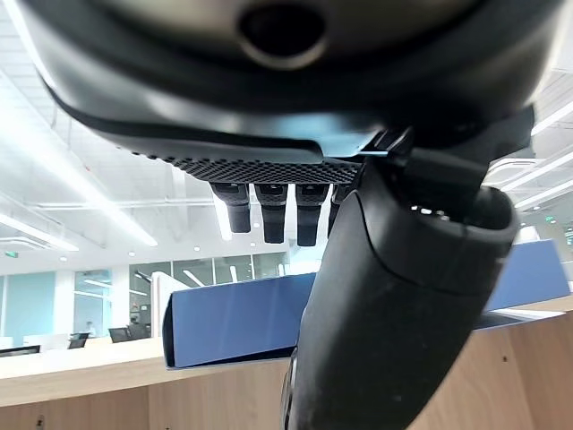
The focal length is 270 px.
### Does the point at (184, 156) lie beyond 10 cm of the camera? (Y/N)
N

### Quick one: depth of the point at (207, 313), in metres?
Estimated at 0.165 m.

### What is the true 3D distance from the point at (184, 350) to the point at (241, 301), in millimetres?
I'd say 41 mm.

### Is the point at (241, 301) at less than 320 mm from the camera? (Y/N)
Y

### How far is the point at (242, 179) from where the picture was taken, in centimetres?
About 9.9 cm from the camera.

